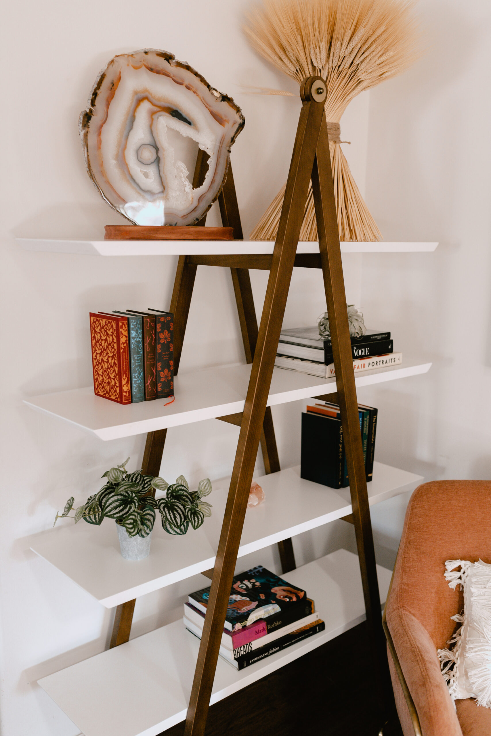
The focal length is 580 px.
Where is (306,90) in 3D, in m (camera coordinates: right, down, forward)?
(0.12, -0.54, 1.13)

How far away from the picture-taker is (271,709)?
1572 mm

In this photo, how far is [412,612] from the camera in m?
1.26

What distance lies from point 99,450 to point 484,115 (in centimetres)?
138

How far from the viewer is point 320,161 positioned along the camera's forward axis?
120 cm

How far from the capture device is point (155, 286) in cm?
146

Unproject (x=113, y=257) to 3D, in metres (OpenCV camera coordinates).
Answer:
(-0.31, -0.26, 1.38)

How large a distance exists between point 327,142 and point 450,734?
112cm

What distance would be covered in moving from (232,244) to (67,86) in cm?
51

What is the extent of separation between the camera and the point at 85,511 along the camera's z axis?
1177mm

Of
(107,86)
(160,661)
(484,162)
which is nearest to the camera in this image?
(107,86)

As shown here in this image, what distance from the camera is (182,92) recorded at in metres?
1.22

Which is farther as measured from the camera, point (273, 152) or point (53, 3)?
point (273, 152)

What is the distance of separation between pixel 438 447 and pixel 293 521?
0.69 metres

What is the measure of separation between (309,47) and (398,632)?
4.35 feet

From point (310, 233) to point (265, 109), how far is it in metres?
0.43

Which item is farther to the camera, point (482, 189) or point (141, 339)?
point (482, 189)

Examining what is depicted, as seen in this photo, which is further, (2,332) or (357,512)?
(357,512)

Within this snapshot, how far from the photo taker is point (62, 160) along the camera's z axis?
4.09 ft

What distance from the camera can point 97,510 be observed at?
3.88 feet

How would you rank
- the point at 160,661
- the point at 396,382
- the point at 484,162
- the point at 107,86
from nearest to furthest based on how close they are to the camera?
the point at 107,86
the point at 160,661
the point at 484,162
the point at 396,382

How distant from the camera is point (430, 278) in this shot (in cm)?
182

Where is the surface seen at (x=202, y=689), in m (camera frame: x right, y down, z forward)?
(-0.09, 0.65, 1.19)
